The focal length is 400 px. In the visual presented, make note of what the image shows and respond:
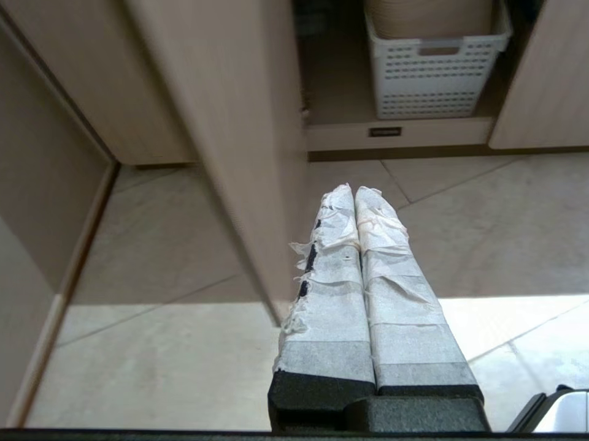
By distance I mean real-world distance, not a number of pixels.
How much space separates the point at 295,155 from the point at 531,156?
0.562 m

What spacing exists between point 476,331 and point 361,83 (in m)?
0.612

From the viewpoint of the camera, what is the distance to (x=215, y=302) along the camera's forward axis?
2.543ft

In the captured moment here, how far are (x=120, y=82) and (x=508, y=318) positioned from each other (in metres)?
0.829

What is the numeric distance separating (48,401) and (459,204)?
0.868m

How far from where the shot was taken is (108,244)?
0.882 meters

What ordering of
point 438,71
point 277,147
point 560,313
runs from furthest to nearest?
point 438,71, point 560,313, point 277,147

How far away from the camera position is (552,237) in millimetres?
761

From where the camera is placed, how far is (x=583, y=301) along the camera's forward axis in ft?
2.244

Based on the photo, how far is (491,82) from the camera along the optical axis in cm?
84.8

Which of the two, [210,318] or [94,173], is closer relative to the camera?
[210,318]

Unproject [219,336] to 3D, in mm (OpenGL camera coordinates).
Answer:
(-137, -215, -738)

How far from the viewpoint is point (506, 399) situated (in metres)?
0.618

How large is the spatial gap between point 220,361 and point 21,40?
65.6 centimetres

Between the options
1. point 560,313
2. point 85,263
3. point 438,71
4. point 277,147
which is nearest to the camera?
point 277,147

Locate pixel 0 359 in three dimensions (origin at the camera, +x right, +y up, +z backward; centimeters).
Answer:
(-47.0, -22.4, -65.9)

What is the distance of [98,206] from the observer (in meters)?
0.919

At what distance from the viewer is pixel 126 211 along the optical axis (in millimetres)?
928

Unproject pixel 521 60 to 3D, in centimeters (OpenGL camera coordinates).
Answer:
(39.4, 27.7, -66.0)

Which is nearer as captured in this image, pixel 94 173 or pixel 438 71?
pixel 438 71

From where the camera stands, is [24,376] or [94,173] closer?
[24,376]

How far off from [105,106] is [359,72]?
0.575 m

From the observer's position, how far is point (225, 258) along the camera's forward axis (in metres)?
0.825
